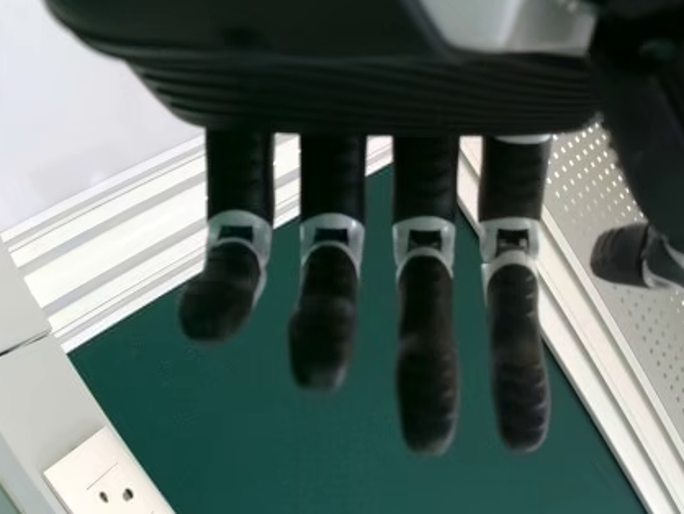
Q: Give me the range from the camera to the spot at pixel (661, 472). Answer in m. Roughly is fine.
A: 0.77
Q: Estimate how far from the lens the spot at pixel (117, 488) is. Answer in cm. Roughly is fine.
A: 40
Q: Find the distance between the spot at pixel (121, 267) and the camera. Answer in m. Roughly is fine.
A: 0.52
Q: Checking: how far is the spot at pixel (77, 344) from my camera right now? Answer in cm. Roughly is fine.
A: 48
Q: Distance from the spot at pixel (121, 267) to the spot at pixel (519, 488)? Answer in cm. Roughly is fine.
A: 46
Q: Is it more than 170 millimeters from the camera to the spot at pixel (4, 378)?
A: Yes.
